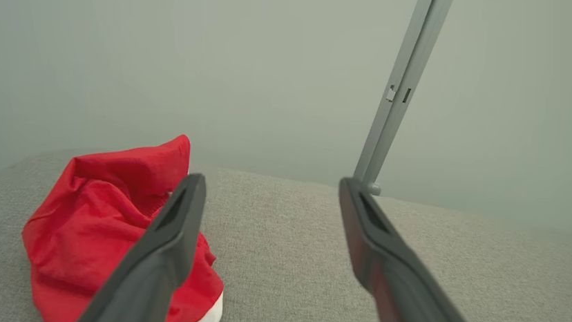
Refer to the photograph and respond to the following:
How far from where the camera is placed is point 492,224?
52.3 centimetres

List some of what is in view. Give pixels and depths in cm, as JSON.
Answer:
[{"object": "garment", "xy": [97, 243], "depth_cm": 21.8}]

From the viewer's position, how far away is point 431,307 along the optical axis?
0.069m

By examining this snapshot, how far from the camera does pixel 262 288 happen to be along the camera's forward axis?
0.955 feet

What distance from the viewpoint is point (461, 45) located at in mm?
703

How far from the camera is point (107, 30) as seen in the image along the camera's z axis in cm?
57.0

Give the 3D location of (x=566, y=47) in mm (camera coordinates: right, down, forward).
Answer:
(574, -233, 708)

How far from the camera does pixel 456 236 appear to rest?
456 millimetres

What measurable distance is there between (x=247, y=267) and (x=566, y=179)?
2.923 feet

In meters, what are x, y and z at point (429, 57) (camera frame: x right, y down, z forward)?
(0.293, -0.214, 0.711)

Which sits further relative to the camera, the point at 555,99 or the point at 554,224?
the point at 554,224

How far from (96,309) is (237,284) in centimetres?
24.0

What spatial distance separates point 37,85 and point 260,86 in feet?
1.389

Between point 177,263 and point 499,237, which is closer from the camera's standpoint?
point 177,263

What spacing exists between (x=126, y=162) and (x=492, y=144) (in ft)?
2.635

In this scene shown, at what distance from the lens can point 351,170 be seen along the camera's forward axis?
841 millimetres

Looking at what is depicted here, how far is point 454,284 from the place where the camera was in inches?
14.24

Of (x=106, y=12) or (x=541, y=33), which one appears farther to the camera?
(x=541, y=33)
